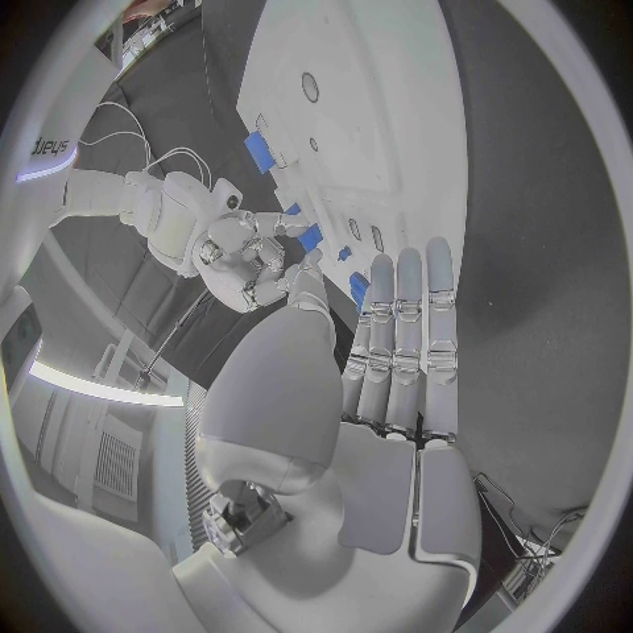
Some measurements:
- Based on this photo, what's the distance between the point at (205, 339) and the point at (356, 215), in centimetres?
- 135.5 centimetres
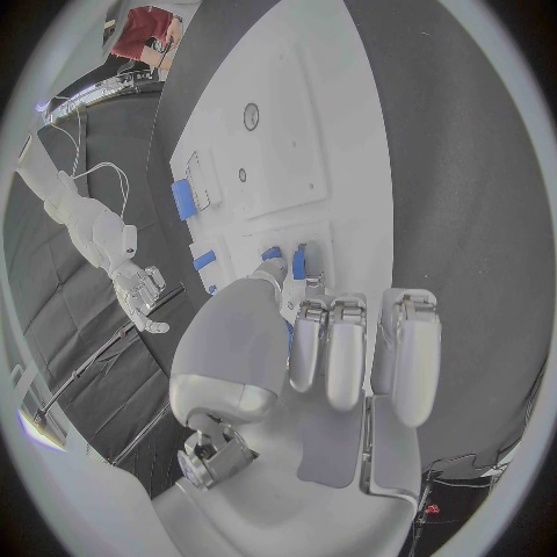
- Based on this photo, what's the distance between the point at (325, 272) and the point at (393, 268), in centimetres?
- 6.2 centimetres
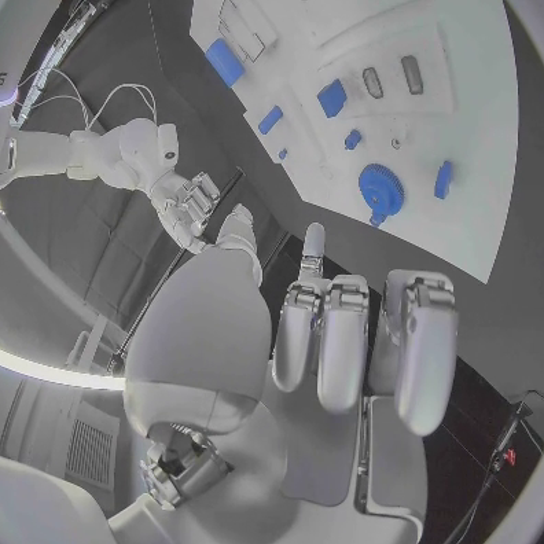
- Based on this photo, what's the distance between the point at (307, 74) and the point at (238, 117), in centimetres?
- 27.8 centimetres
